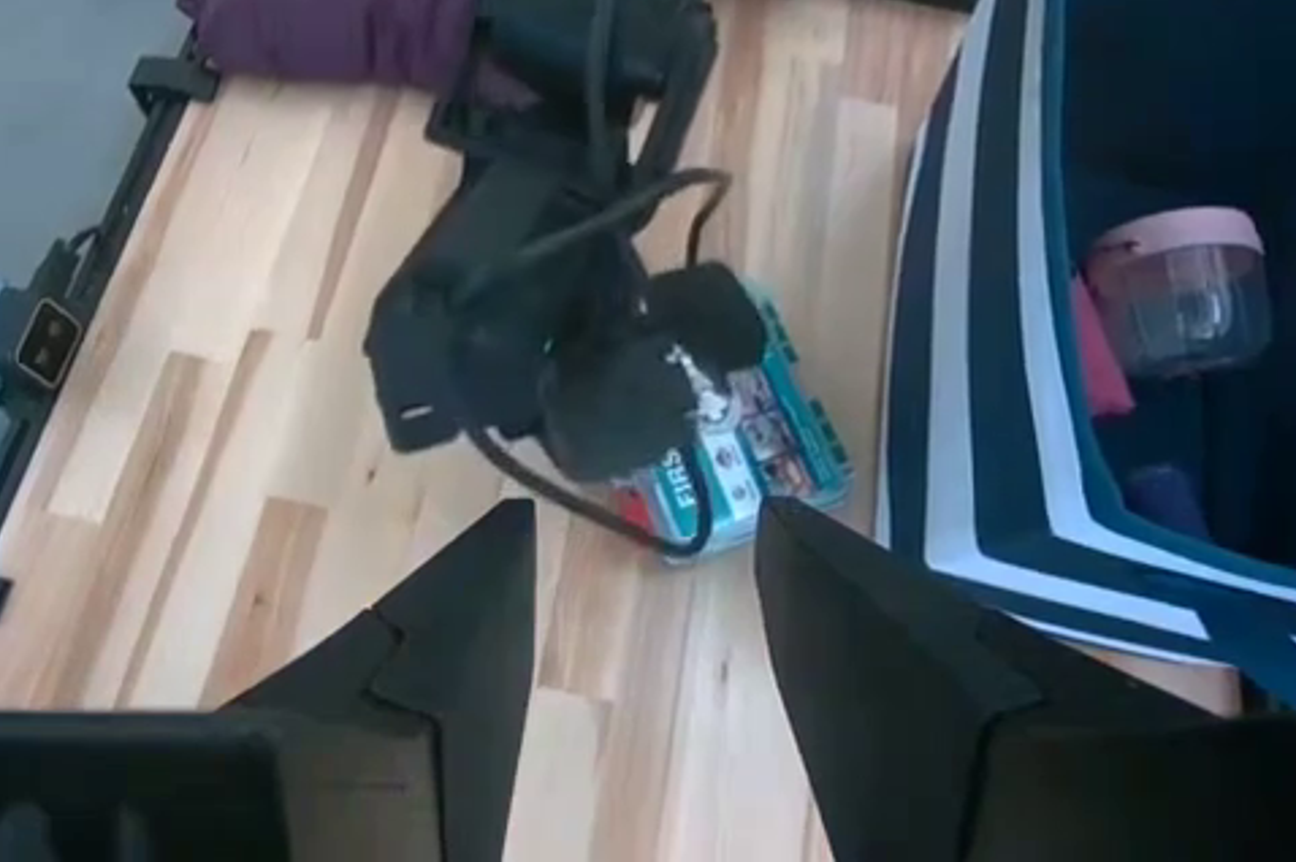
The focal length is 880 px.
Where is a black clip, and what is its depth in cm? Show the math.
Location: (166, 77)
Edges: (132, 89), (214, 70)
Span in the image = √((214 − 132)² + (89 − 70)²) = 84 px
Actual span ≈ 5.8 cm
Distance from the camera = focal length × actual span / span in the image = 880 × 5.8 / 84 = 60.8 cm
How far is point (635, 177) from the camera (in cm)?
29.7
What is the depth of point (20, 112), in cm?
157.8
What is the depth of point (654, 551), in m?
0.513
